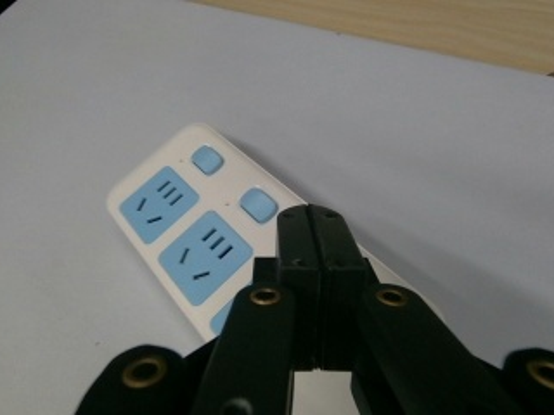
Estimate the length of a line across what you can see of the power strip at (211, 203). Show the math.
Real size ~ 7.0 cm
Edge pixels: (155, 274), (247, 158)
Size in the image = sqrt((247 - 155)**2 + (274 - 158)**2) = 148 px
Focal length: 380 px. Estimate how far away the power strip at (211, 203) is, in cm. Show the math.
Depth = focal length * real size / size in the image = 380 * 7.0 / 148 = 18.0 cm
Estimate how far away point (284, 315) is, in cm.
6.5
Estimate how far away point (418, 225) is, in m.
0.18
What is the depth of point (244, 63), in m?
0.27
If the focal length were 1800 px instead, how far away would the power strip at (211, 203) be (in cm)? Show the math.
Depth = focal length * real size / size in the image = 1800 * 7.0 / 148 = 85.1 cm
